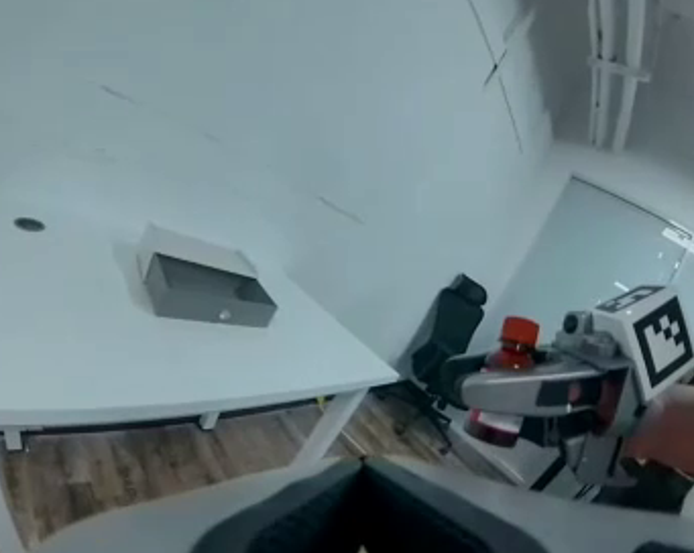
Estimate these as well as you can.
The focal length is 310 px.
the surface at 304,295 range from camera: 98.2 centimeters
range the surface at 371,267 to the box at pixel 208,285: 90.9 centimeters
the bottle at pixel 522,340 distance from the surface at 318,352: 49.7 centimeters
which farther the bottle at pixel 522,340 vs the box at pixel 208,285: the box
lens-to-surface at 467,49 distance: 115.7 centimeters
